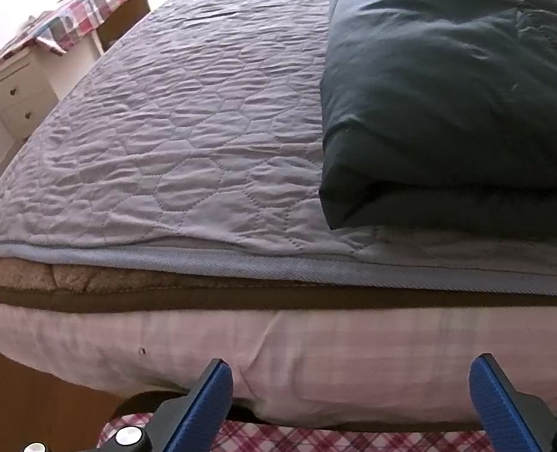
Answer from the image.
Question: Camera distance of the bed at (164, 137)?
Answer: 319 mm, roughly.

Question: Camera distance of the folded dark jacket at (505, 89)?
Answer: 130 mm, roughly.

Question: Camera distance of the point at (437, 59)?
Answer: 146 mm, roughly.

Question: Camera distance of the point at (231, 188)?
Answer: 255 mm, roughly.

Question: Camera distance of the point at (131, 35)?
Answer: 603 mm, roughly.

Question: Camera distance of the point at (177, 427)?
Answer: 75 mm, roughly.

